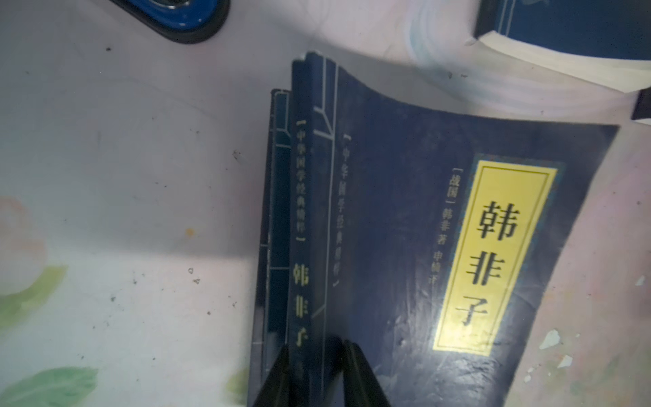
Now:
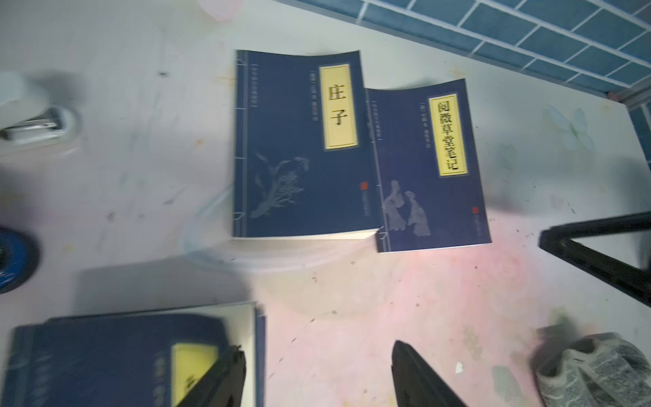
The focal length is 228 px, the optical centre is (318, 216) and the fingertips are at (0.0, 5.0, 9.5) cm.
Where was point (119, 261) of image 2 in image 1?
[329, 35]
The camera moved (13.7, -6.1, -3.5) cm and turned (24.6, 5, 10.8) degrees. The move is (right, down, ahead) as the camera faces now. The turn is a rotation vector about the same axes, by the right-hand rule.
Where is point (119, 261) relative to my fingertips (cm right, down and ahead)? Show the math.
In image 1: (329, 35)
Lens distortion: small
With the camera's turn undone = (329, 35) rotated by (-24.6, -5, -10.8) degrees = (289, 162)
Disparity in x = 289 - 119 = 170 px
Pixels from centre = 289 - 318 = -29 px
Depth = (focal length * move right - pixels from centre * move ahead) / disparity = (228 * 13.7 - (-29) * (-3.5)) / 170 = (3123.6 - 101.5) / 170 = 3022.1 / 170 = 17.8 cm
Right of the camera ~ -15.5 cm
Down from the camera ~ 3.2 cm
Offset = (right, down, depth) - fingertips = (-15.5, 3.2, 17.8) - (0.0, 5.0, 9.5) = (-15.5, -1.8, 8.3) cm
Would the fingertips close on that exact spot? no
